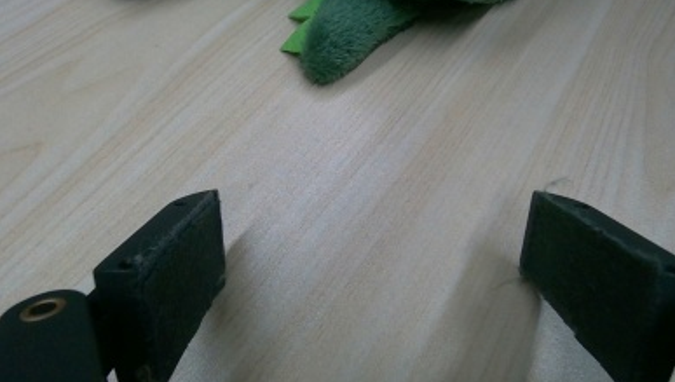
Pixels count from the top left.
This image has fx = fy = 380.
The photo places the surface at column 164, row 119 at a depth of 12.7 cm.
In this image, the depth of the plush located at column 354, row 23 is roughly 12.9 cm.
Of the surface at column 611, row 346 and the surface at column 367, row 334, the lower depth value goes to the surface at column 611, row 346.
The camera sees the surface at column 30, row 281 at a depth of 10.2 cm.
